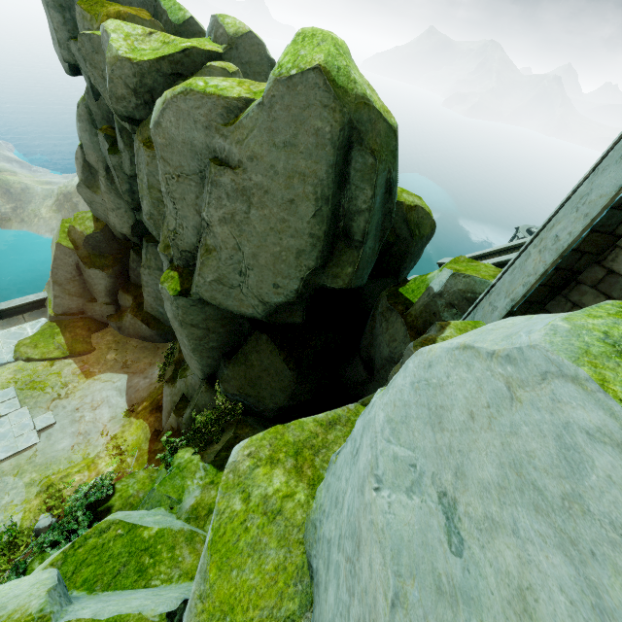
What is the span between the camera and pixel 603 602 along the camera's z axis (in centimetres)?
113

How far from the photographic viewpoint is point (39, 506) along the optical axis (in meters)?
13.1

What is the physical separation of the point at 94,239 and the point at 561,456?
2404 cm

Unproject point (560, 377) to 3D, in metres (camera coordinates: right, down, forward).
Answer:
(1.24, 0.33, 1.55)

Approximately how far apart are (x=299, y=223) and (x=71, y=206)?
5467 centimetres

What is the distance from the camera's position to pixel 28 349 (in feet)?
61.2

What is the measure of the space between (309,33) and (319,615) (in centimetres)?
780

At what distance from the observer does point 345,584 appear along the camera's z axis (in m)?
2.22

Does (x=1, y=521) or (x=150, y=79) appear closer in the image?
(x=150, y=79)

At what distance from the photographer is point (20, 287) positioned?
40.6 metres

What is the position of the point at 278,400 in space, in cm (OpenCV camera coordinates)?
(-90, 250, 863)

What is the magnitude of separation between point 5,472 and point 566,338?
69.5 ft

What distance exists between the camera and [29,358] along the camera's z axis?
1838 centimetres

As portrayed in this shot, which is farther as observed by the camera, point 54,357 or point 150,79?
point 54,357

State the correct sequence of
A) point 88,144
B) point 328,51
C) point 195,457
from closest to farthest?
point 328,51
point 195,457
point 88,144

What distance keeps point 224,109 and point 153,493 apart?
833 centimetres

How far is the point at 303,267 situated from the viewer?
6668 mm

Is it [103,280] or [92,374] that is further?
[103,280]

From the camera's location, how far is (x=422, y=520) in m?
1.81

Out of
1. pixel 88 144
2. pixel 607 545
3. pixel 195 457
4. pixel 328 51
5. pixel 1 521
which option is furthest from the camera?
pixel 88 144

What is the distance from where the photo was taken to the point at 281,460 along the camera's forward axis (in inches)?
144

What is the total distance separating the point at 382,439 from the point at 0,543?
17.8 meters

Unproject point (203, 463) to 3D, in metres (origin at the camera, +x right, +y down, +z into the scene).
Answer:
(-2.63, 3.72, 7.61)
